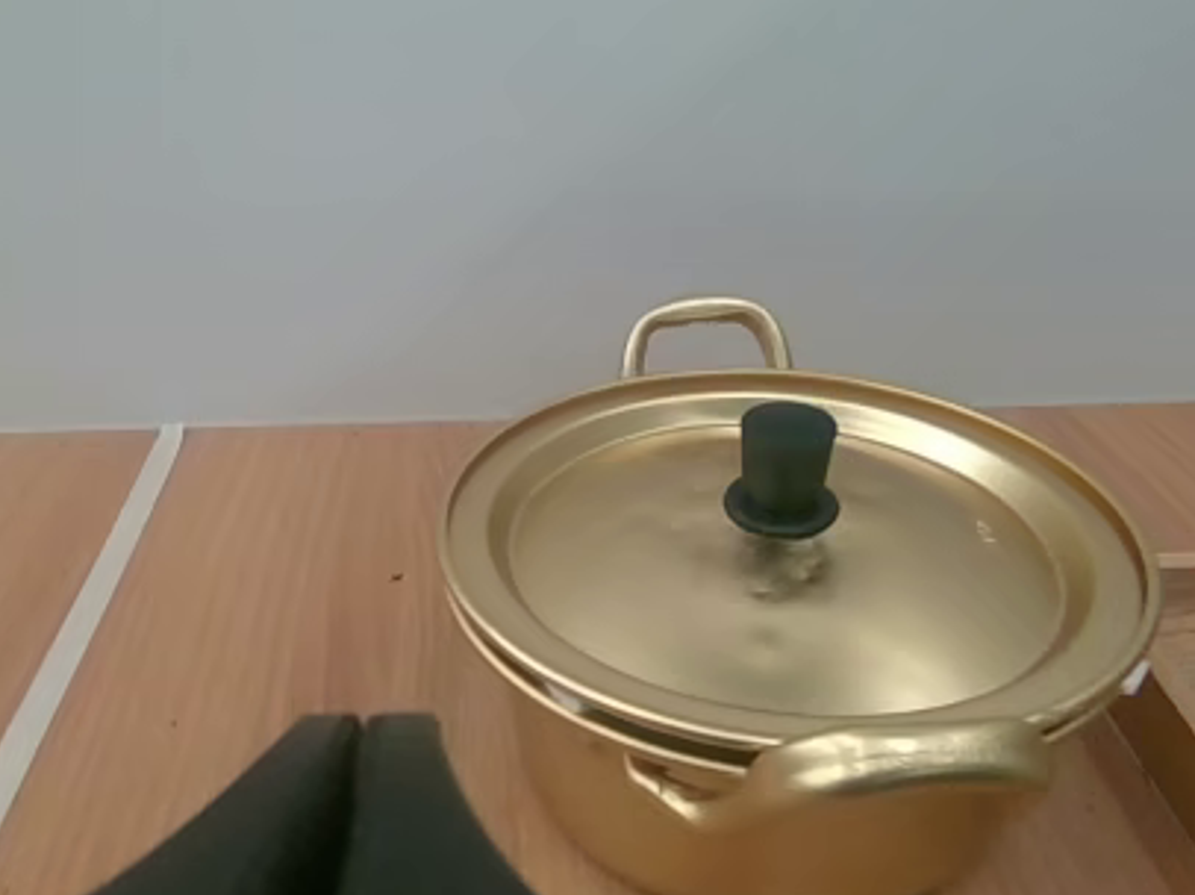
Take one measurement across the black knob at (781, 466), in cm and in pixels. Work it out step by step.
Physical size ≈ 3.2 cm
Edges: (781, 404), (781, 537)
Size in pixels = 537 - 404 = 133 px
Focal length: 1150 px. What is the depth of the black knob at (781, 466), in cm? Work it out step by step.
Depth = focal length * physical size / size in pixels = 1150 * 3.2 / 133 = 27.7 cm
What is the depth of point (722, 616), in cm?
25.9
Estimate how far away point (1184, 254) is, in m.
0.46
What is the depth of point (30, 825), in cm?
30.3
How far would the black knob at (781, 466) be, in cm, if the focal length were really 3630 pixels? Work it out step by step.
Depth = focal length * physical size / size in pixels = 3630 * 3.2 / 133 = 87.3 cm
